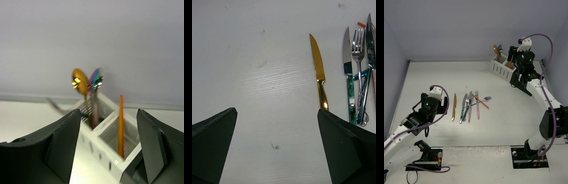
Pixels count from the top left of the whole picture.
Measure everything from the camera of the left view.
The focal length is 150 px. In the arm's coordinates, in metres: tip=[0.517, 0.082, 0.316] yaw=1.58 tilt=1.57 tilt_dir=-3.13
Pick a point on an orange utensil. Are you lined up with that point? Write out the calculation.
Orange utensil: pixel (121, 126)
Where the gripper would land, going straight down: (107, 178)
Offset right in the picture ≈ 0.031 m
Offset up in the picture ≈ 0.085 m
Picture right, in the arm's axes = (cos(yaw), sin(yaw)) = (cos(1.58), sin(1.58)) = (-0.009, 1.000)
Picture up, in the arm's axes = (-sin(yaw), cos(yaw)) = (-1.000, -0.009)
Move = offset right × picture right + offset up × picture up = 0.031 × (-0.009, 1.000) + 0.085 × (-1.000, -0.009) = (-0.085, 0.030) m
New position = tip + move = (0.517, 0.082) + (-0.085, 0.030) = (0.432, 0.112) m
Distance to move = √((-0.085)² + 0.030²) = 0.090 m
Lined up (within 0.02 m)? 0.090 ≥ 0.02, so no
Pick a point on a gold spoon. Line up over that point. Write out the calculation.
Gold spoon: pixel (80, 82)
Where the gripper would land, going straight down: (107, 178)
Offset right in the picture ≈ -0.066 m
Offset up in the picture ≈ 0.175 m
Picture right, in the arm's axes = (cos(yaw), sin(yaw)) = (cos(1.58), sin(1.58)) = (-0.009, 1.000)
Picture up, in the arm's axes = (-sin(yaw), cos(yaw)) = (-1.000, -0.009)
Move = offset right × picture right + offset up × picture up = -0.066 × (-0.009, 1.000) + 0.175 × (-1.000, -0.009) = (-0.174, -0.068) m
New position = tip + move = (0.517, 0.082) + (-0.174, -0.068) = (0.343, 0.014) m
Distance to move = √((-0.174)² + (-0.068)²) = 0.187 m
Already lined up (within 0.02 m)? 0.187 ≥ 0.02, so no
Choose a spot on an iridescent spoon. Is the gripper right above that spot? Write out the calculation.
Iridescent spoon: pixel (97, 78)
Where the gripper would land, going straight down: (107, 178)
Offset right in the picture ≈ -0.027 m
Offset up in the picture ≈ 0.189 m
Picture right, in the arm's axes = (cos(yaw), sin(yaw)) = (cos(1.58), sin(1.58)) = (-0.009, 1.000)
Picture up, in the arm's axes = (-sin(yaw), cos(yaw)) = (-1.000, -0.009)
Move = offset right × picture right + offset up × picture up = -0.027 × (-0.009, 1.000) + 0.189 × (-1.000, -0.009) = (-0.189, -0.029) m
New position = tip + move = (0.517, 0.082) + (-0.189, -0.029) = (0.328, 0.053) m
Distance to move = √((-0.189)² + (-0.029)²) = 0.191 m
Lined up (within 0.02 m)? 0.191 ≥ 0.02, so no
